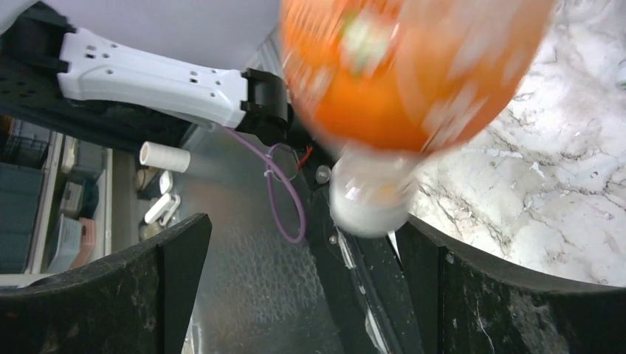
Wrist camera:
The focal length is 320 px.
From the lens, point column 236, row 321 is about 58.1 cm away.
The camera is separated from point column 67, row 191 by 193.2 cm.
From the viewpoint of this photo, point column 88, row 192 is 202.1 cm away.
Of point column 470, row 294 and point column 88, row 20, the one with the larger depth is point column 88, row 20.
Taking depth into account, point column 236, row 321 and point column 470, row 294 are 58.2 cm apart.
Measured from the camera, point column 38, row 287 is 6.9 cm away.
The depth of point column 609, row 101 is 28.2 cm.
